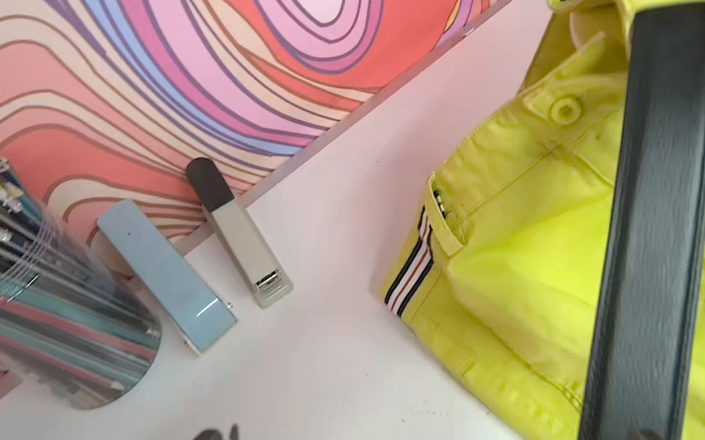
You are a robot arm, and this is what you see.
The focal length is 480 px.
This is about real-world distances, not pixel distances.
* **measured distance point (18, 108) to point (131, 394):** 22 centimetres
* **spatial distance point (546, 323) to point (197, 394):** 28 centimetres
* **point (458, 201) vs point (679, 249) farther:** point (458, 201)
